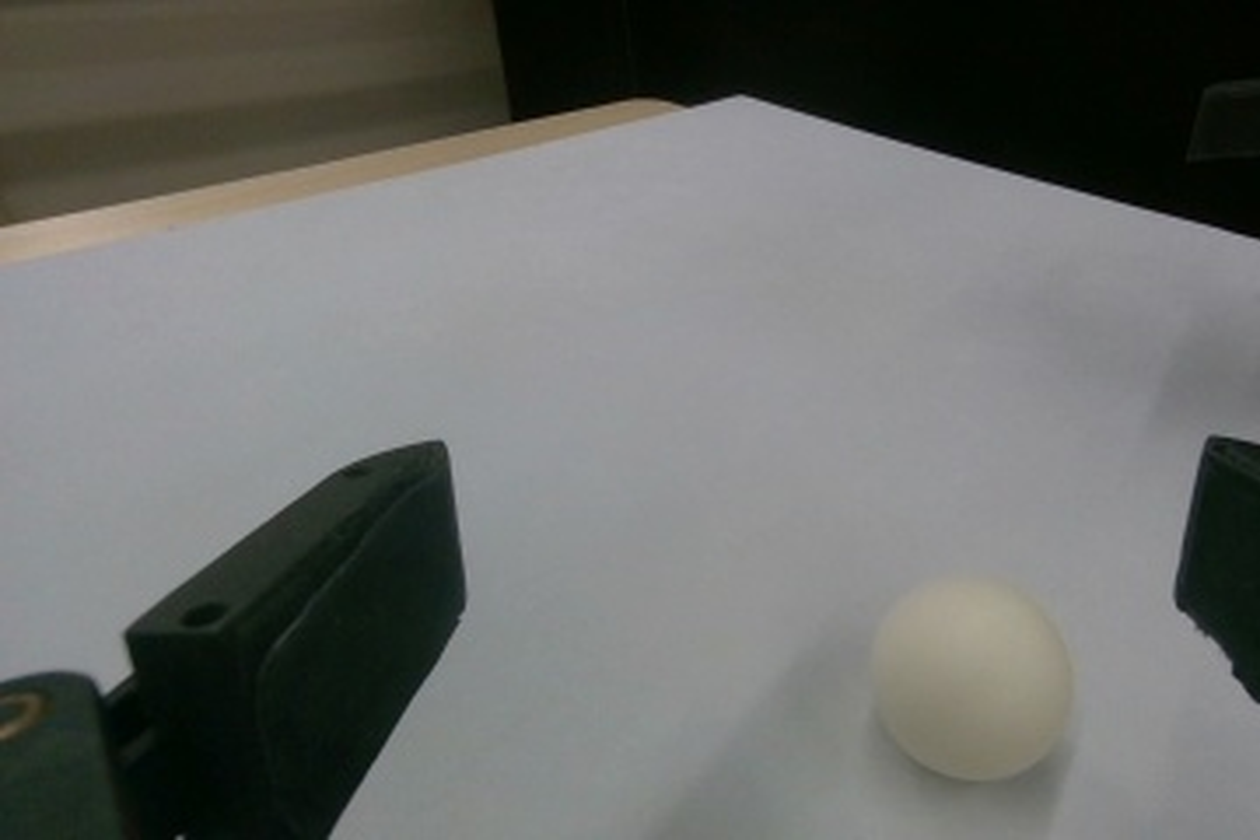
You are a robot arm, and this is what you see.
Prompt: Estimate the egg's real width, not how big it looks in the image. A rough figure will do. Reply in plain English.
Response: That'd be about 4 cm.

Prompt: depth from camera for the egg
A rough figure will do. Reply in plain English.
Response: 15 cm, roughly.

